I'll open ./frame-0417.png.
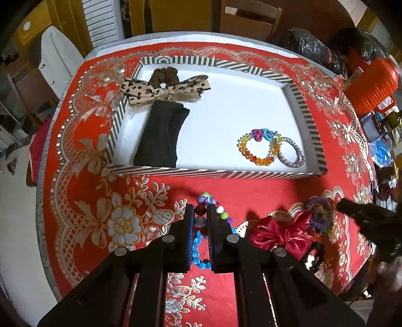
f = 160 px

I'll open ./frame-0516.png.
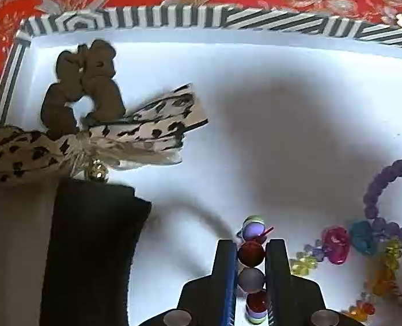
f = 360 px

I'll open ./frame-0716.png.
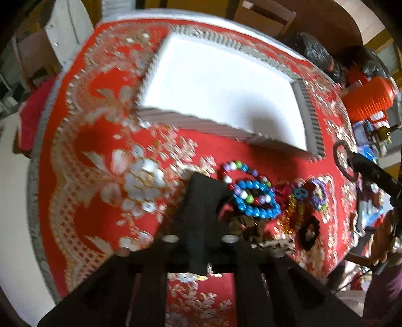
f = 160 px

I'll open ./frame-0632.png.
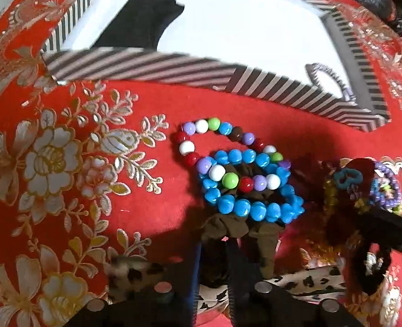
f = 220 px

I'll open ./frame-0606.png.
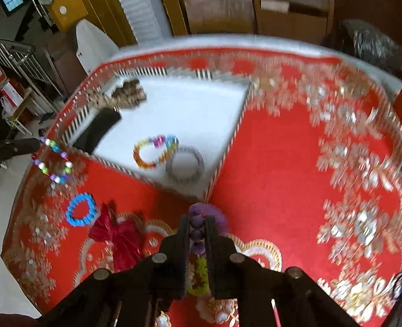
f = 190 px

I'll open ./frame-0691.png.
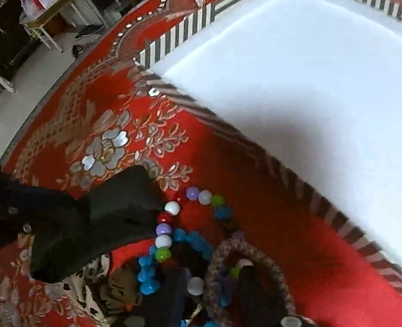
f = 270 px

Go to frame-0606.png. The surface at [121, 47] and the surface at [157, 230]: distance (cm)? 123.7
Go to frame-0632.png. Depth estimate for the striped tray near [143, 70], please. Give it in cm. 14.7
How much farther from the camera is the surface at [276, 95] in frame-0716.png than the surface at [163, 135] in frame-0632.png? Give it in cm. 12.3
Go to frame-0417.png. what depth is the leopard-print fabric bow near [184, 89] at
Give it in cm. 22.8
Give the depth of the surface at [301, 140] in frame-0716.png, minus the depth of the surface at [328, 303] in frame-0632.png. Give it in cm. 20.7
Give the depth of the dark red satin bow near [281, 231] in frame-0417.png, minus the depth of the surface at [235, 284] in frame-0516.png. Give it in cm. 6.7
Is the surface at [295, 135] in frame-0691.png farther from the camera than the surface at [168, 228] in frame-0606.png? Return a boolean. False
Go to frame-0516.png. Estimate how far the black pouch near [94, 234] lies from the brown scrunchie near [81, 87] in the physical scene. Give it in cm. 9.5
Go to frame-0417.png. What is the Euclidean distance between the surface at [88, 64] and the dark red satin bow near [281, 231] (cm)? 56.5
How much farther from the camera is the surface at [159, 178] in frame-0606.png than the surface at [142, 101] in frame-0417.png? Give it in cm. 5.4
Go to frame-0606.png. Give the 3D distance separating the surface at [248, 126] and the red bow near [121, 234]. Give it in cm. 24.2
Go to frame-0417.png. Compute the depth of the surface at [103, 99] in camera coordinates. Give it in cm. 22.8
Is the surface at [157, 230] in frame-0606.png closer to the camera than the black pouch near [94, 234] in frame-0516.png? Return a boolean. False
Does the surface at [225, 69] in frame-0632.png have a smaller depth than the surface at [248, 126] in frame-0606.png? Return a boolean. True
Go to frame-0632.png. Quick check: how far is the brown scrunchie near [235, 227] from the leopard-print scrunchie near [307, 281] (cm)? 5.5
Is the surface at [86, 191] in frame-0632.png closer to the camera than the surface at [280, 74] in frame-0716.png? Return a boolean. True
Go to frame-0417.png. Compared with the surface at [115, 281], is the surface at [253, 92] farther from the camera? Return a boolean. True
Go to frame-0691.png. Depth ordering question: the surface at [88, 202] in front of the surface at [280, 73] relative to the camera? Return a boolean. True
